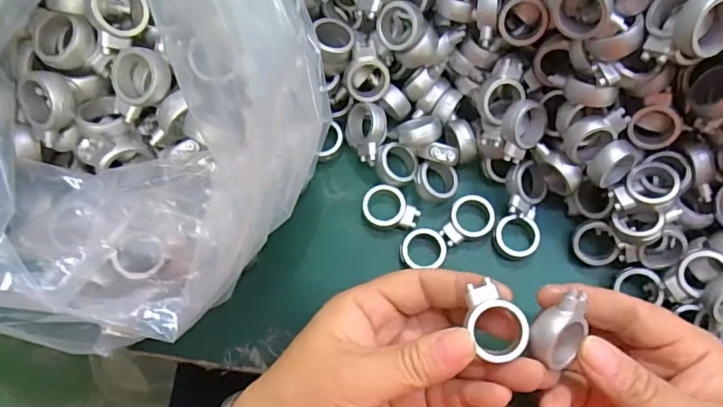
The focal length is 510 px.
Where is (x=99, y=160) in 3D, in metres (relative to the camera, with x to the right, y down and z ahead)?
(-0.120, -0.020, 0.245)

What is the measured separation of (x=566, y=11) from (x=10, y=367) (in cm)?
115.8

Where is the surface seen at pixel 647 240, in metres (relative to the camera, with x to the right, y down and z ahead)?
(0.151, 0.020, 0.263)

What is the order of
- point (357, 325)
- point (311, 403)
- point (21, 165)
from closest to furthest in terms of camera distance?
point (311, 403) → point (357, 325) → point (21, 165)

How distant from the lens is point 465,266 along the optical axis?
305 millimetres

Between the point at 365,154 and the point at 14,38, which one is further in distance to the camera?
the point at 365,154

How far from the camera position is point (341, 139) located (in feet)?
1.05

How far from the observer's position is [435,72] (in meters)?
0.30

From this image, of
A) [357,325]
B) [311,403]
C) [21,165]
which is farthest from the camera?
[21,165]

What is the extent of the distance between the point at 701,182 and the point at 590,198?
0.06m

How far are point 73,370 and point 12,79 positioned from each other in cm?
92.1

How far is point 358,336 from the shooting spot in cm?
22.6

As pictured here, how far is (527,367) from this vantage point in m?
0.20

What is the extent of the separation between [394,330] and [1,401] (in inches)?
43.15

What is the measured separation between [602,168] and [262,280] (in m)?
0.20

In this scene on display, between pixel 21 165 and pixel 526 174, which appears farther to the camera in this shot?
pixel 526 174

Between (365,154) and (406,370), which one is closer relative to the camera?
(406,370)

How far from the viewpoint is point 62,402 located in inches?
39.60

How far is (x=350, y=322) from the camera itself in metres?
0.23

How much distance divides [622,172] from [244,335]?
23.0 cm

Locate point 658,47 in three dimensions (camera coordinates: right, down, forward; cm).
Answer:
(13.4, -7.0, 22.5)

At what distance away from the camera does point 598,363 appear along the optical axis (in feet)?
0.69

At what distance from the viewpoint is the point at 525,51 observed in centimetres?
29.1
